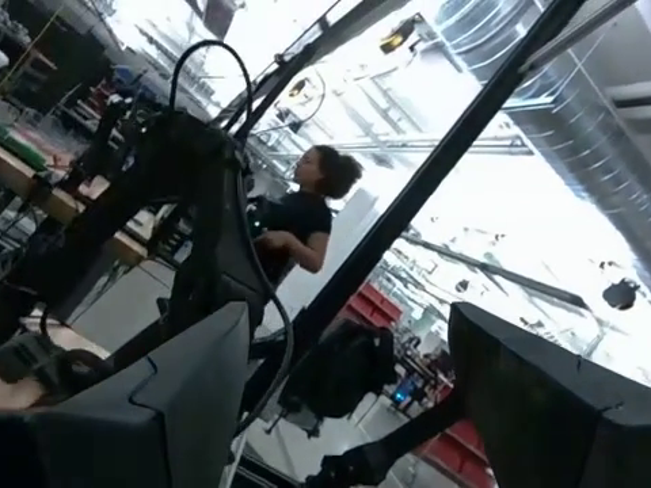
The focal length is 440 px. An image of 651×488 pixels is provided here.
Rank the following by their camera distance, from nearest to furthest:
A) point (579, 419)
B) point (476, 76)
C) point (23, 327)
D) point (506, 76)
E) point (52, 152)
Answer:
point (579, 419), point (23, 327), point (506, 76), point (52, 152), point (476, 76)

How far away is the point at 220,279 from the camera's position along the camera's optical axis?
39.3cm

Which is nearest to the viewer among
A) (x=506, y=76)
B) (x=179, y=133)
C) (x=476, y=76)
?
(x=179, y=133)

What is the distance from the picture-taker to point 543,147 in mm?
2630

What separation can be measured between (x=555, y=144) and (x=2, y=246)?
3114 mm

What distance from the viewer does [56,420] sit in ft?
0.120

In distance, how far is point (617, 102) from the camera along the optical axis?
99.48 inches

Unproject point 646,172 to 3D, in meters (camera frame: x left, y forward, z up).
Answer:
(-1.852, 2.569, 0.412)

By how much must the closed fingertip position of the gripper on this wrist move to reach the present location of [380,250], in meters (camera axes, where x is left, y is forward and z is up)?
(-0.077, 0.575, 0.011)

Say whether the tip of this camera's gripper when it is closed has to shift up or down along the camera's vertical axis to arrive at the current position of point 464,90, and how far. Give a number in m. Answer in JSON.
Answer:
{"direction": "up", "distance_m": 1.217}

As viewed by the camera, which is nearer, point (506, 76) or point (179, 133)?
point (179, 133)

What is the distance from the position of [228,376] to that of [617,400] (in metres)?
0.064

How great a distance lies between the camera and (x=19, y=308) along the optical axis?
0.569m

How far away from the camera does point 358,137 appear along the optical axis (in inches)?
183.54

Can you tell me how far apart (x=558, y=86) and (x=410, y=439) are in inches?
85.92

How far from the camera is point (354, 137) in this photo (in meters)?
4.663

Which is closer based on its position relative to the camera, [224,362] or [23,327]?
[224,362]

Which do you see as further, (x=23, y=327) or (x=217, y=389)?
(x=23, y=327)

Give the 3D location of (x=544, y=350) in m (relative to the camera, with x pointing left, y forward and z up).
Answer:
(-0.039, 0.078, -0.019)

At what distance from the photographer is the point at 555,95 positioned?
7.621 feet

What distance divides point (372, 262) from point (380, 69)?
134.77 inches

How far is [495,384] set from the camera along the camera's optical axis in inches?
3.31

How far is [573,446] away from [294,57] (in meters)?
3.248

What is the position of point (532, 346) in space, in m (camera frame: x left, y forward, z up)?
(-0.037, 0.080, -0.019)

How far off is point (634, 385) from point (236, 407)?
0.236 ft

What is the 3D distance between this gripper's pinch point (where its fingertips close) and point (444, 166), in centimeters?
62.9

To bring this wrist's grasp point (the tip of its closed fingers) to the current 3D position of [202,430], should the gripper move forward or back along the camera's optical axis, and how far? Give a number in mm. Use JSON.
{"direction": "back", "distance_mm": 38}
